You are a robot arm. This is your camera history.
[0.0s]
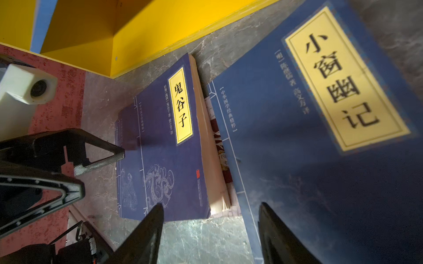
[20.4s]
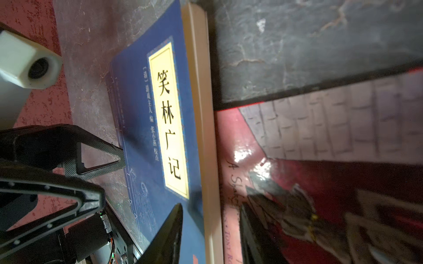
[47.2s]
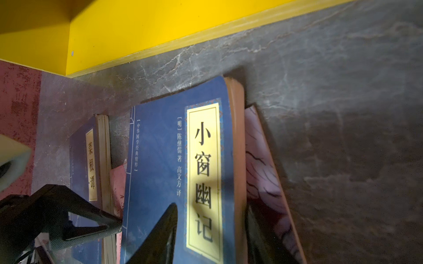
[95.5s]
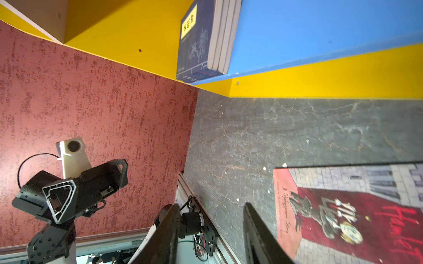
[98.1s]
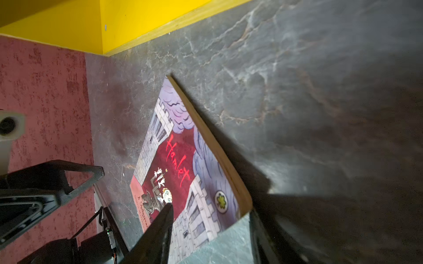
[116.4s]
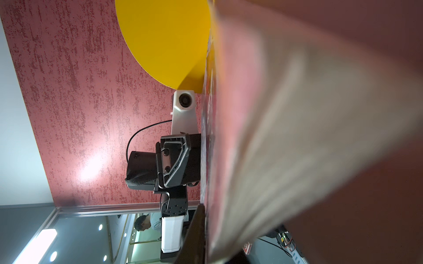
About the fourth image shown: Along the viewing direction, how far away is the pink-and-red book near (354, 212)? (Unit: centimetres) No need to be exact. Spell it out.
Nineteen centimetres.

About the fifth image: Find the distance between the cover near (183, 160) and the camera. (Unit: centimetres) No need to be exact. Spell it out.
Thirteen centimetres.

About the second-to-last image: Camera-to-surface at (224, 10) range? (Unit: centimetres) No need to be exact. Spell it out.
Ten centimetres.

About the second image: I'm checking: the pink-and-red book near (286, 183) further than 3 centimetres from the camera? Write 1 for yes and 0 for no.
1

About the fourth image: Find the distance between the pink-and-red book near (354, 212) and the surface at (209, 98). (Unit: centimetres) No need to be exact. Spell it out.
Fifty centimetres.

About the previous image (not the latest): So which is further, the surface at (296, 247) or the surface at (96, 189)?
The surface at (96, 189).

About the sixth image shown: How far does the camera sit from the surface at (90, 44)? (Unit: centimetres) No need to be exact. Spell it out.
Forty-eight centimetres.

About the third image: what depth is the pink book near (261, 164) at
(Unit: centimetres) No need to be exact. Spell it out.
Nine centimetres.

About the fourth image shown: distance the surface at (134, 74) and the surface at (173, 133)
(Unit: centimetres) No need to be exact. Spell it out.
Thirty centimetres.

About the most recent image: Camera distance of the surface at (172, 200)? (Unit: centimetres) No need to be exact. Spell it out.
Thirty-one centimetres.

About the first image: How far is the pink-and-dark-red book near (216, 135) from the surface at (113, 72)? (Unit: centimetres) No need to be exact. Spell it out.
Thirty-three centimetres.

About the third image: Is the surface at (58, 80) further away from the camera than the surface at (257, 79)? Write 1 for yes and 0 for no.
1

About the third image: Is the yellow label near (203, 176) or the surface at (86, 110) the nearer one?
The yellow label near (203, 176).

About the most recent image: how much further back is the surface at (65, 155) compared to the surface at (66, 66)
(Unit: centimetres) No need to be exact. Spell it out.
Eleven centimetres.

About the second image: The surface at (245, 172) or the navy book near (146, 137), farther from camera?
The navy book near (146, 137).

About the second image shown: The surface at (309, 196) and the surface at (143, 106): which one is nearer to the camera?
The surface at (309, 196).

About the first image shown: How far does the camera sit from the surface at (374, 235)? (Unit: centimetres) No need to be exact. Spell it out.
Nine centimetres.

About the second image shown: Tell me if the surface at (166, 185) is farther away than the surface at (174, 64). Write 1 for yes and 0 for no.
1

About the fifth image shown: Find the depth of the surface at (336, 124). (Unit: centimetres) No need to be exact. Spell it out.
Six centimetres.

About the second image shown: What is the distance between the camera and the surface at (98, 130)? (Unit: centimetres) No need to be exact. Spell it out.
Twenty-nine centimetres.

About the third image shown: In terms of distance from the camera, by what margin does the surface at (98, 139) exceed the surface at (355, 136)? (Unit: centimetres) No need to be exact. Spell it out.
Twelve centimetres.

